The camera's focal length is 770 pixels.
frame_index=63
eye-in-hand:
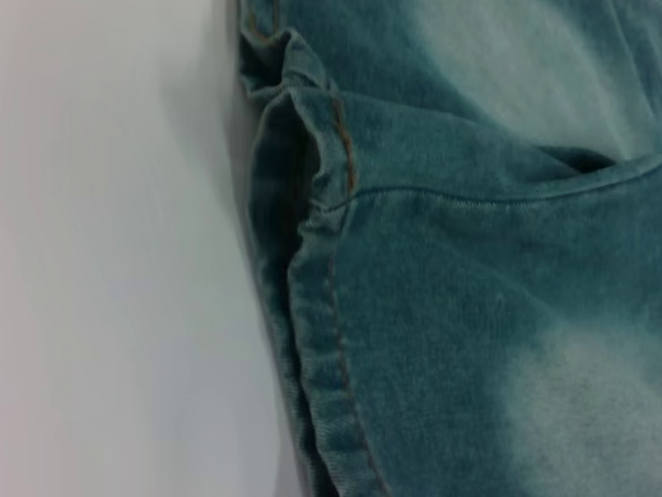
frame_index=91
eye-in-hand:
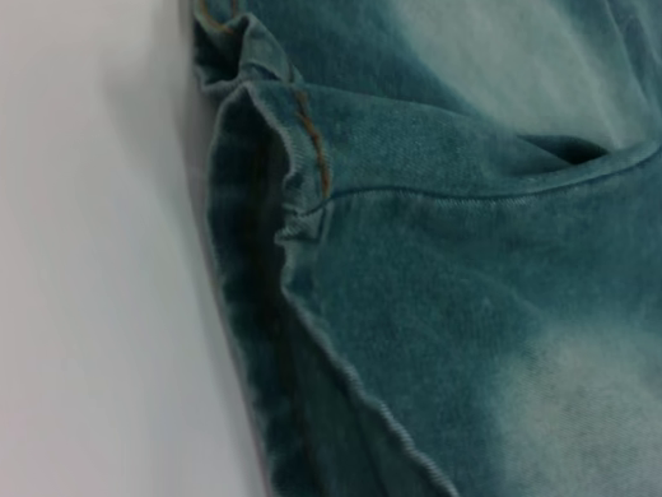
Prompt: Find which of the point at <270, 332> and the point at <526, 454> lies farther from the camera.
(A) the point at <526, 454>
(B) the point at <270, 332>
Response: (A) the point at <526, 454>

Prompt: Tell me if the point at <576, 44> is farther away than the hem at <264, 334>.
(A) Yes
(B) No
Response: (A) Yes

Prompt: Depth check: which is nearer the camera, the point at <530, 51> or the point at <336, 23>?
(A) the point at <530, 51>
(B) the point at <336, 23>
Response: (B) the point at <336, 23>

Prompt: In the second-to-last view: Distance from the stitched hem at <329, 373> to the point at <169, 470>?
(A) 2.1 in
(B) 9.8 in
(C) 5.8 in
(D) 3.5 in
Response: (A) 2.1 in

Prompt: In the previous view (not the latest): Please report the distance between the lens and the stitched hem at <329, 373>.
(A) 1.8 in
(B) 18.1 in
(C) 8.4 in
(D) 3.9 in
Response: (C) 8.4 in

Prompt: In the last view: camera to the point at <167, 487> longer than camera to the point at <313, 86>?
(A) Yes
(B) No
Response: (B) No

